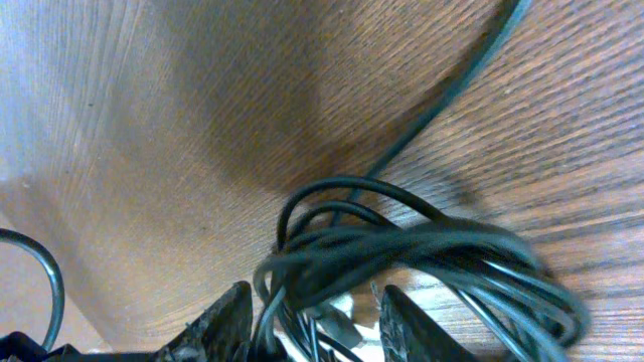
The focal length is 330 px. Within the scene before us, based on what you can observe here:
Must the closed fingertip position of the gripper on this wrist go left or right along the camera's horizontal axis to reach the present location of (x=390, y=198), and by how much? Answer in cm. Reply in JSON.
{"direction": "right", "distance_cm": 2.4}

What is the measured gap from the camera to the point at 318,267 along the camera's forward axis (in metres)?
0.104

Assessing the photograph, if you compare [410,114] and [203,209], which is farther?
[203,209]

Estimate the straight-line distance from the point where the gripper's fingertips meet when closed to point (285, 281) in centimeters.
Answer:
2.2

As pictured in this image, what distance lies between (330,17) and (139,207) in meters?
0.212

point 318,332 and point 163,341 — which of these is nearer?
point 318,332

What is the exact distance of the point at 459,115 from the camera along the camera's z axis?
8.6 centimetres

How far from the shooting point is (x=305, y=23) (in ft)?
0.324

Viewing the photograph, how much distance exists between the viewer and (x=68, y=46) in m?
0.191

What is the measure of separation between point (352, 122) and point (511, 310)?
7.2 cm

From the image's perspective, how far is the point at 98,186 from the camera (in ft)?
0.892

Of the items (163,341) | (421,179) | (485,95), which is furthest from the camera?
(163,341)

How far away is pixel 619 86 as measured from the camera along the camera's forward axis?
2.60 inches

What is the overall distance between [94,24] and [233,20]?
10.2cm

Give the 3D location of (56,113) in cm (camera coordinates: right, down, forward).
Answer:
(-20.3, -5.2, 25.0)

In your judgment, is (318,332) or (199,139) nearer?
(318,332)

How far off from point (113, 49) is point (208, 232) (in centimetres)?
11.0

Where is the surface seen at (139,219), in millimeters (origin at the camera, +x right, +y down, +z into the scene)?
(-140, 31, 253)

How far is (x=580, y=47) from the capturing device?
67 millimetres

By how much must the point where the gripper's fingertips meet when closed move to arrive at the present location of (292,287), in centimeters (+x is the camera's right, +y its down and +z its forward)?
(-0.9, 0.2, 1.6)

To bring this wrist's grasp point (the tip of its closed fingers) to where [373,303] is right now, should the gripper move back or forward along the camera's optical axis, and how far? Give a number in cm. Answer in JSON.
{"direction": "forward", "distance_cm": 4.5}

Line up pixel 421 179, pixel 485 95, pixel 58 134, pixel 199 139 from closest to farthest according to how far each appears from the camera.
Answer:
pixel 485 95 < pixel 421 179 < pixel 199 139 < pixel 58 134

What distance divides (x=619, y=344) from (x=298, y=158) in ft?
0.366

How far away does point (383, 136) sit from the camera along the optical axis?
0.101m

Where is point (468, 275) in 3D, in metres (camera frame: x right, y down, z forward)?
(0.042, 0.027, 0.091)

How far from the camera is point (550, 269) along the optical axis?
91 mm

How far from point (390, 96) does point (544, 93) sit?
0.037 m
